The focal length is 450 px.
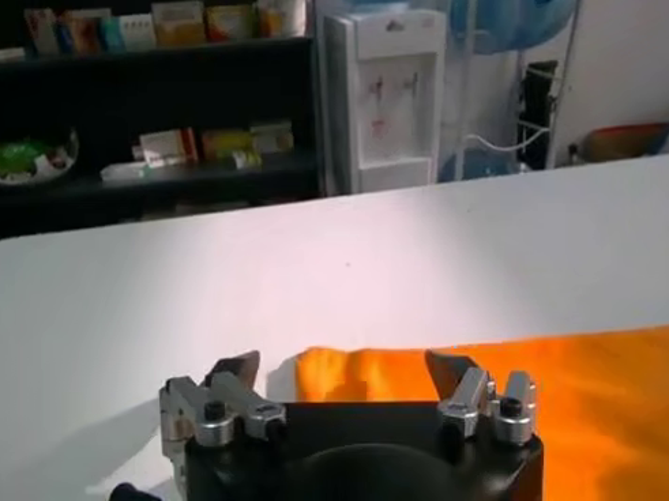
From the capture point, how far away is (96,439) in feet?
0.75

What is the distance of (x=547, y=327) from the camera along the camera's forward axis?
278mm

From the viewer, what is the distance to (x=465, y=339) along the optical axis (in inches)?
10.80

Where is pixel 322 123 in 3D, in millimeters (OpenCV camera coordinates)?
(-45, -452, 1597)

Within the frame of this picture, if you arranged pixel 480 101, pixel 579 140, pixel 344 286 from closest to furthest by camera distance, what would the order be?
pixel 344 286 → pixel 480 101 → pixel 579 140

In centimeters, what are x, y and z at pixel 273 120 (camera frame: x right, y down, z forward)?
(-22.4, -47.3, 162.9)

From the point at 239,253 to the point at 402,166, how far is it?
46.03 inches

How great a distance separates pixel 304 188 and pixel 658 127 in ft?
5.30

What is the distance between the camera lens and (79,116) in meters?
1.52

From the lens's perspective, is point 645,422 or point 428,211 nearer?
point 645,422

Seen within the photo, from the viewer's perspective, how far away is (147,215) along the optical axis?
1.72 metres

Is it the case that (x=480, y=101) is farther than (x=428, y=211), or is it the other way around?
(x=480, y=101)

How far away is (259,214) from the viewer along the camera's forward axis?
43.4cm

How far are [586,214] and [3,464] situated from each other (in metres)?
0.45

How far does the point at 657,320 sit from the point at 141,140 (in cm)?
155.6

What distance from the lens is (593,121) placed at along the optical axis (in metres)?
1.96

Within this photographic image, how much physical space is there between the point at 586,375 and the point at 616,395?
17 millimetres

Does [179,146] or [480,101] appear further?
[480,101]

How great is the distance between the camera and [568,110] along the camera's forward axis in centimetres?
191.2

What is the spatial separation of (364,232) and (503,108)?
65.83 inches

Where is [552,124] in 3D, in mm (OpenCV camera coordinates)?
(761, -439, 1571)

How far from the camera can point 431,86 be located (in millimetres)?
1358

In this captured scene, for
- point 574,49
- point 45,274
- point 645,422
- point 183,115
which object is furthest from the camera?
point 183,115
